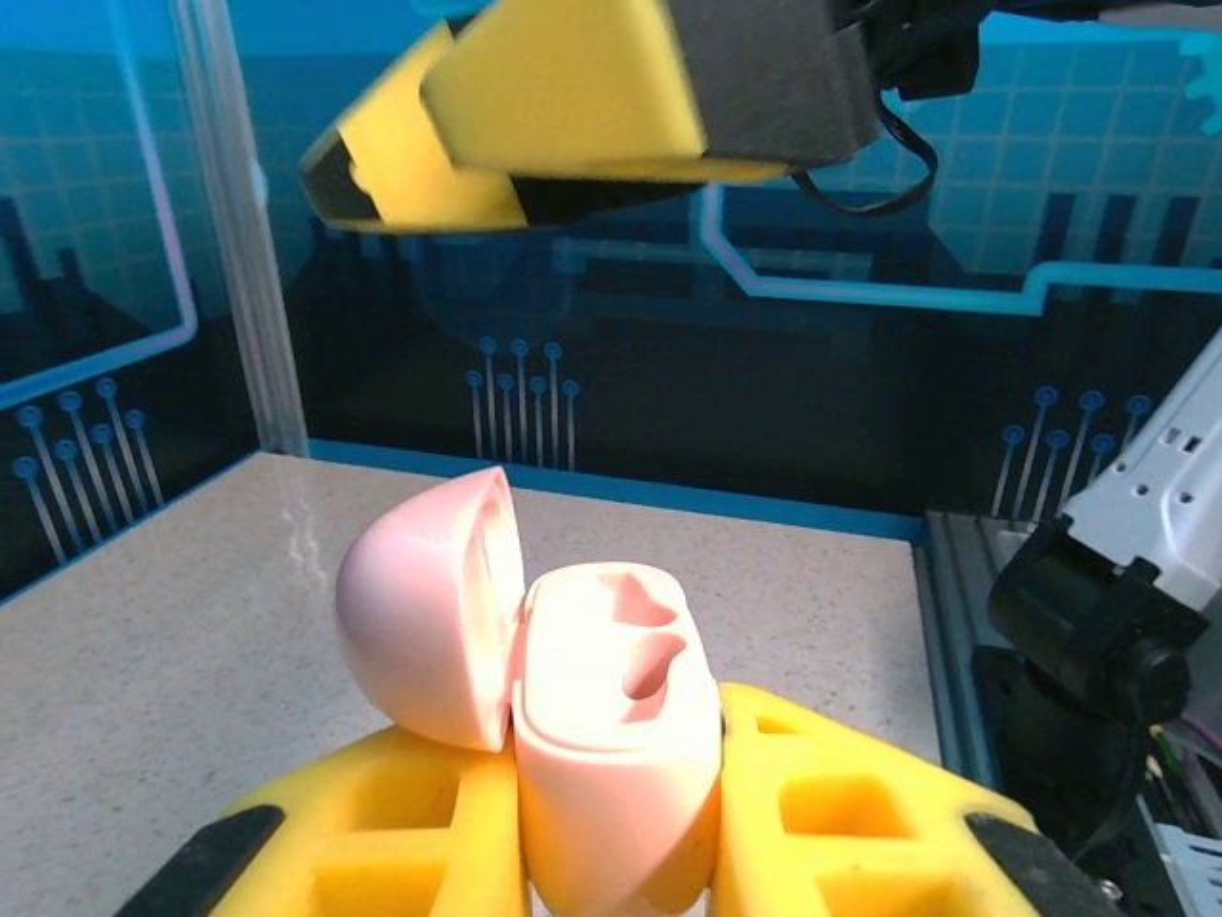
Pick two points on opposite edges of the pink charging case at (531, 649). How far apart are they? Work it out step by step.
Physical size ≈ 4.5 cm
Edge pixels: (405, 503), (711, 859)
Apparent size = √((711 − 405)² + (859 − 503)²) = 469 px
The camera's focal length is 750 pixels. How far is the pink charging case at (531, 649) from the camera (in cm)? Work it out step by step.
Distance from the camera = focal length × physical size / apparent size = 750 × 4.5 / 469 = 7.2 cm
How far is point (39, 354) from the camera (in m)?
0.618
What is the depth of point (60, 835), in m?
0.400
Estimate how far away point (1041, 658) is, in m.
0.378
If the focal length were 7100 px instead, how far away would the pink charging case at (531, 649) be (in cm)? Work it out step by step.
Distance from the camera = focal length × physical size / apparent size = 7100 × 4.5 / 469 = 68.1 cm
